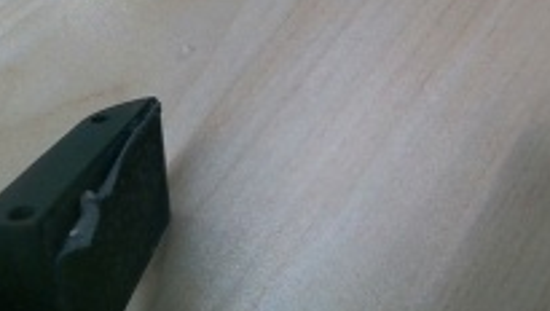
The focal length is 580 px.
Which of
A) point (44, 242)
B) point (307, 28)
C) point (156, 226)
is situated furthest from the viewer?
point (307, 28)

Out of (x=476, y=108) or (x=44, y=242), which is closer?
(x=44, y=242)

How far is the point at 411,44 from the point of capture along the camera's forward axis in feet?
0.386

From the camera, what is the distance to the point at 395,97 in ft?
0.371

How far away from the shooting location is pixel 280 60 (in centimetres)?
11.8

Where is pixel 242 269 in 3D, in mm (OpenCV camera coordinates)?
(-5, 19, 102)

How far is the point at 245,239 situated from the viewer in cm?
10.4

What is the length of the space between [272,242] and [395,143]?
2.9 cm

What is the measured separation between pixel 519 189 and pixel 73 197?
0.249 feet

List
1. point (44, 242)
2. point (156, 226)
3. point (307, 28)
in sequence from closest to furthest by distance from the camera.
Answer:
1. point (44, 242)
2. point (156, 226)
3. point (307, 28)

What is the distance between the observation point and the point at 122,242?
7.9 centimetres

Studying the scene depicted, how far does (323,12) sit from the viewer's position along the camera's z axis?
0.122m

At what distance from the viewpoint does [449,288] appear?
0.323ft

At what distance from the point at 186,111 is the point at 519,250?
0.067m

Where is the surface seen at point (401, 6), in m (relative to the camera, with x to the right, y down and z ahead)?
(0.027, -0.032, 0.121)

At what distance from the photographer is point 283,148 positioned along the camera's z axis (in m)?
0.111

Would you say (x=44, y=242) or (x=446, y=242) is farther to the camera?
(x=446, y=242)

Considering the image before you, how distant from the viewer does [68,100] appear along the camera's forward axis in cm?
11.8

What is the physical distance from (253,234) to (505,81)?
58mm

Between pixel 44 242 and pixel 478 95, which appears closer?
pixel 44 242

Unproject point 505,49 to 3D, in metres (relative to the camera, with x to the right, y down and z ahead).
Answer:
(0.048, -0.022, 0.116)
